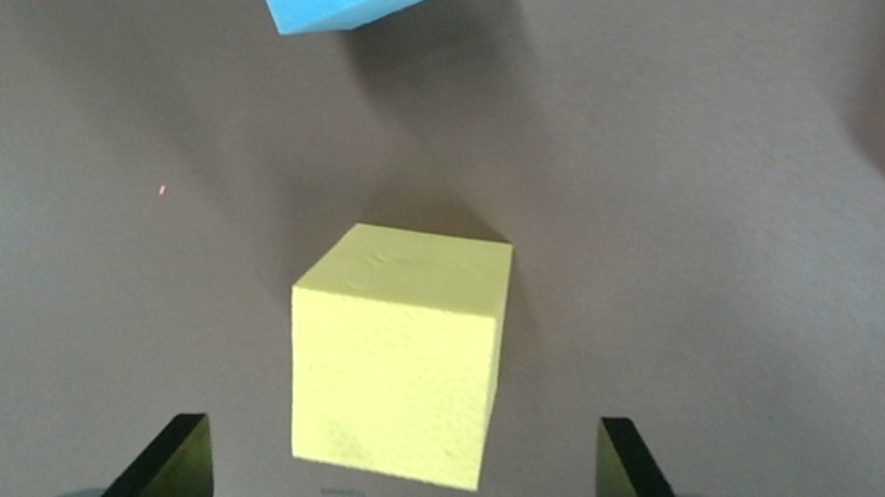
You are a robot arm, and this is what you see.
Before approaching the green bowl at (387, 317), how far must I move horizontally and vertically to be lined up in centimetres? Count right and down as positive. not found
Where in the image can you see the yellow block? (398, 352)
